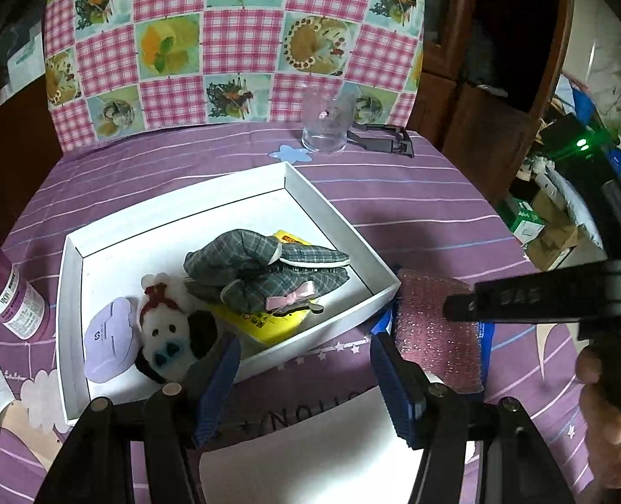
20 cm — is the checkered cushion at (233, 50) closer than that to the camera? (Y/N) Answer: N
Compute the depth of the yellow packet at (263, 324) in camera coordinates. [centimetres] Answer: 17.8
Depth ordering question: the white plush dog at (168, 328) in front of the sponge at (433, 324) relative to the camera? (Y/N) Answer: Y
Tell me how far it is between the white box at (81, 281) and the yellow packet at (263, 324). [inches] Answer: 8.2
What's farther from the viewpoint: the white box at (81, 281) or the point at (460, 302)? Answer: white box at (81, 281)
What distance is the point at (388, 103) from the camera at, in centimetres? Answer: 46.8
